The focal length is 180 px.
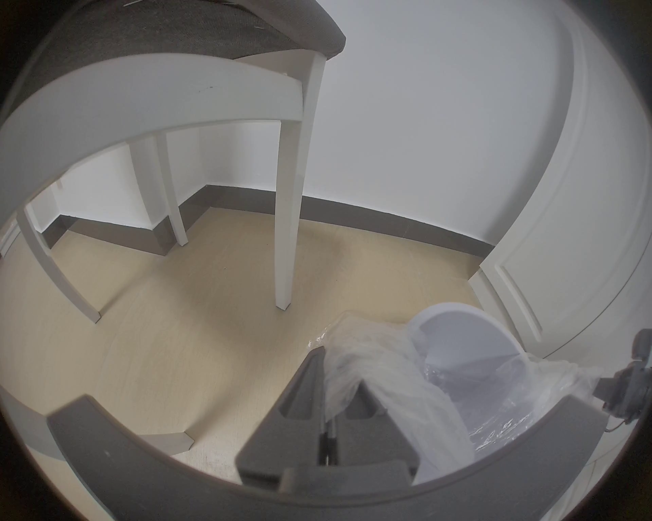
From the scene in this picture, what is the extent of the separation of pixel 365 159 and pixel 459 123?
0.345 metres

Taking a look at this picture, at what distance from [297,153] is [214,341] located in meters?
0.354

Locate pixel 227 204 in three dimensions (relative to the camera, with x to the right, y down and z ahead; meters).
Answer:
(-0.374, -0.213, 0.594)

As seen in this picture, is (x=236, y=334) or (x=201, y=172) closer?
(x=236, y=334)

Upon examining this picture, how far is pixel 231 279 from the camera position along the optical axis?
402 mm

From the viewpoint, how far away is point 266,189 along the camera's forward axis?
0.567 metres

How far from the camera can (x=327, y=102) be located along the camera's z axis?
38.4 cm

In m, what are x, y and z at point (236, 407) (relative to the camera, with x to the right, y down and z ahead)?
(-0.150, 0.248, 0.220)

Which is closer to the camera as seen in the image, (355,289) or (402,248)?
(355,289)

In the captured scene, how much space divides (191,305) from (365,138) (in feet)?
2.107

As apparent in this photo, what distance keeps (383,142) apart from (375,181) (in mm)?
131

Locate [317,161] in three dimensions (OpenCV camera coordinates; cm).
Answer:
(-2.5, -31.2, 50.8)

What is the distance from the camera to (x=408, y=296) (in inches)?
18.90

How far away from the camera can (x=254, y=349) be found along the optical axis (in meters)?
0.302

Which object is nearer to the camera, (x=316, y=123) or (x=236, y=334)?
(x=236, y=334)

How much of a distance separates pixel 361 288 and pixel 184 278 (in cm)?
46.7

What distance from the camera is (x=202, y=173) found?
1.640ft

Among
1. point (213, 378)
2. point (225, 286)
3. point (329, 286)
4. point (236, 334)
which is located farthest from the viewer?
point (329, 286)

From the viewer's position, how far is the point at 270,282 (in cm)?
42.3

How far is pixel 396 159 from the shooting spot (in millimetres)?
491

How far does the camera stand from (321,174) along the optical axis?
0.538 meters

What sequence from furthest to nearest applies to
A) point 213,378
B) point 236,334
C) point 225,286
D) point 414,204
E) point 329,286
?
1. point 414,204
2. point 329,286
3. point 225,286
4. point 236,334
5. point 213,378

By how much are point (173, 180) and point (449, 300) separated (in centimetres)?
92.4
